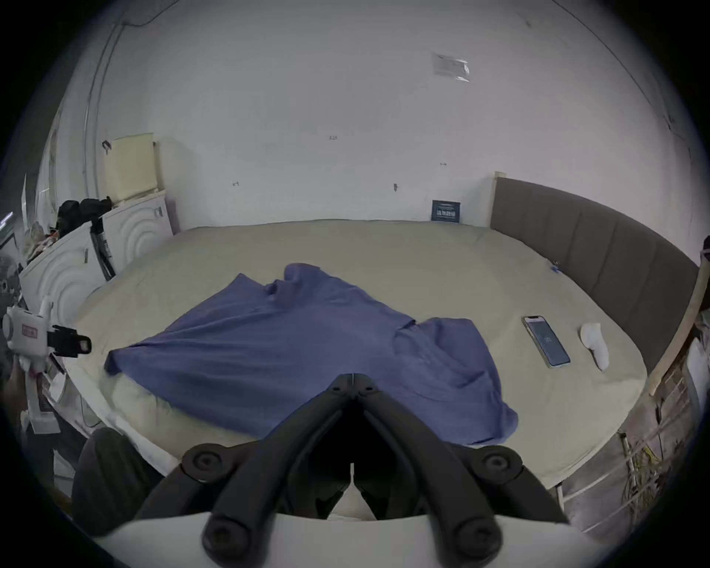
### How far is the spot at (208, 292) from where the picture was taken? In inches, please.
Somewhere near 18.8 inches.

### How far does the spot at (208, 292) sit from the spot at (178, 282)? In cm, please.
It comes to 19.1 centimeters.

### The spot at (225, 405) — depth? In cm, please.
The depth is 23.1 centimeters.

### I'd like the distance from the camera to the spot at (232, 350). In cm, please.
The camera is 31.8 centimeters from the spot at (232, 350).

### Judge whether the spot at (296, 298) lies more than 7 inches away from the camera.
yes

